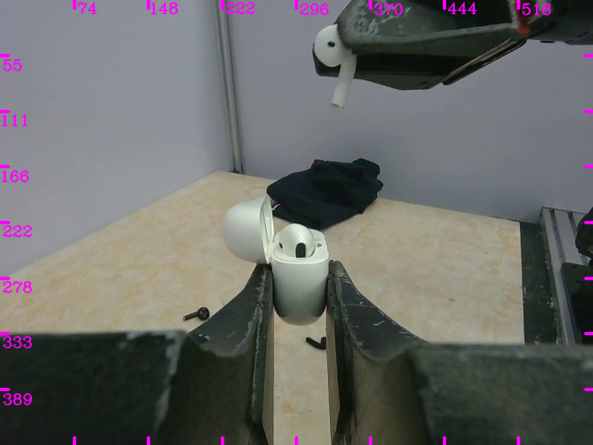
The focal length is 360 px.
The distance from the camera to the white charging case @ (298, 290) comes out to 0.121 metres.
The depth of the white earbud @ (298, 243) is 0.123 metres.
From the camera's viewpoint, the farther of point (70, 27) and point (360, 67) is point (70, 27).
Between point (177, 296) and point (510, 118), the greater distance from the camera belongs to point (510, 118).
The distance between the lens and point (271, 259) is 0.124 metres.
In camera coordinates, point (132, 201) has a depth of 0.736 metres.
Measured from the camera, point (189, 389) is 0.039 metres away.
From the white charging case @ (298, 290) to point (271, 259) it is 0.014 metres.
